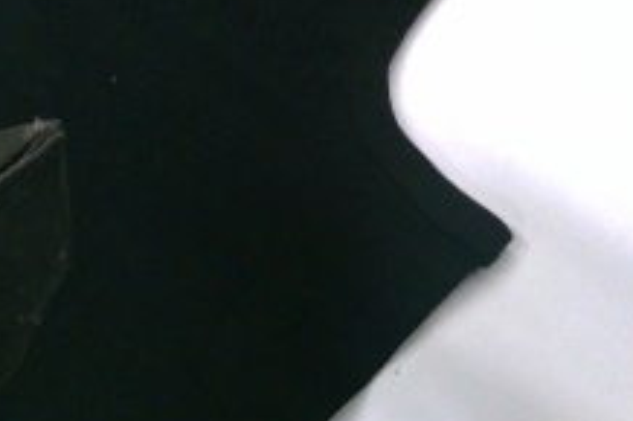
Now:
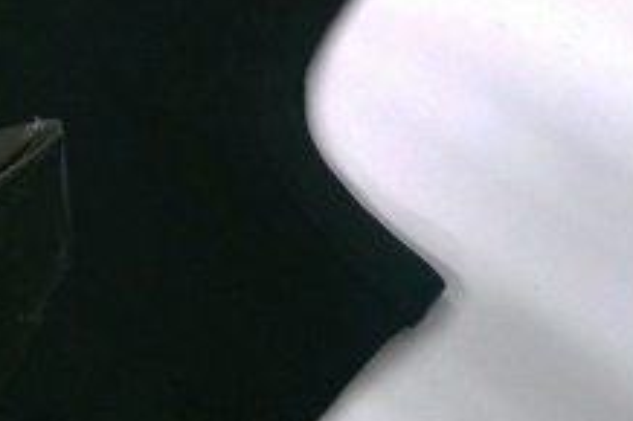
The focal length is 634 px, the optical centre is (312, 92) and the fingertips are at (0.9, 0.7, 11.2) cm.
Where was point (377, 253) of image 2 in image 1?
[454, 208]
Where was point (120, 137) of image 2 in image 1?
[229, 111]
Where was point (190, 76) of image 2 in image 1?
[288, 66]
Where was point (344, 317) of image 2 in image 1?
[429, 257]
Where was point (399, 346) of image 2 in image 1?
[474, 281]
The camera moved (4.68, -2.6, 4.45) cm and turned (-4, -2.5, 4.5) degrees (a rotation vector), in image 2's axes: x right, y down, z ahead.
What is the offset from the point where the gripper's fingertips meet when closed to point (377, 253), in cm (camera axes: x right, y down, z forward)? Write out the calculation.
Match in image 1: (454, 208)
Lens distortion: small
Corrected for the turn = (454, 208) rotated by (4, 2.5, -4.5) degrees = (489, 151)
Disparity in x = 489 - 377 = 112 px
Pixels from centre = 489 - 312 = 177 px
Depth = (focal length * move right - pixels from centre * move ahead) / disparity = (634 * 4.68 - 177 * 4.45) / 112 = (2967.12 - 787.65) / 112 = 2179.47 / 112 = 19.5 cm
Right of the camera = (x - centre x) * depth / focal length = (377 - 312) * 19.5 / 634 = 2.0 cm
Down from the camera = (y - centre y) * depth / focal length = (253 - 92) * 19.5 / 634 = 5.0 cm
From the fingertips = (right, down, depth) - fingertips = (2.0, 5.0, 19.5) - (0.9, 0.7, 11.2) = (1.1, 4.3, 8.3) cm
Between the fingers? no
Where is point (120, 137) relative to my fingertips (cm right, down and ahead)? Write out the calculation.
Match in image 1: (229, 111)
Lens distortion: small
Corrected for the turn = (229, 111) rotated by (4, 2.5, -4.5) degrees = (257, 72)
Disparity in x = 257 - 120 = 137 px
Pixels from centre = 257 - 312 = -55 px
Depth = (focal length * move right - pixels from centre * move ahead) / disparity = (634 * 4.68 - (-55) * 4.45) / 137 = (2967.12 - (-244.75)) / 137 = 3211.87 / 137 = 23.4 cm
Right of the camera = (x - centre x) * depth / focal length = (120 - 312) * 23.4 / 634 = -7.1 cm
Down from the camera = (y - centre y) * depth / focal length = (137 - 92) * 23.4 / 634 = 1.7 cm
From the fingertips = (right, down, depth) - fingertips = (-7.1, 1.7, 23.4) - (0.9, 0.7, 11.2) = (-8.0, 1.0, 12.2) cm
Between the fingers? no
